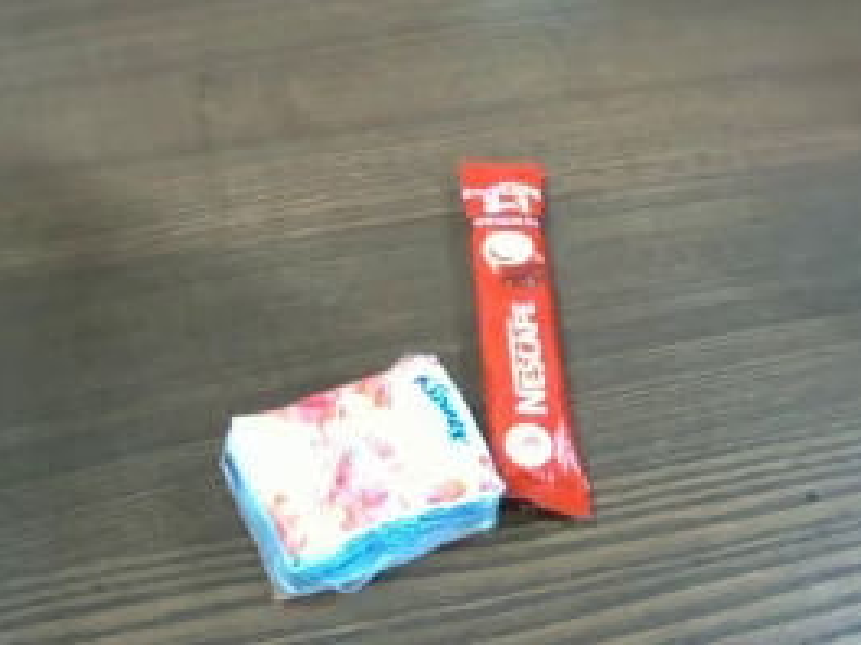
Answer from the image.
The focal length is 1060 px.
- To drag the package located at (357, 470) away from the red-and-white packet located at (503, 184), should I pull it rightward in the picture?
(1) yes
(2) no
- (2)
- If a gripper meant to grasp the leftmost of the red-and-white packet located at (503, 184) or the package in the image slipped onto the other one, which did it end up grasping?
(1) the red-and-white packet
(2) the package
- (1)
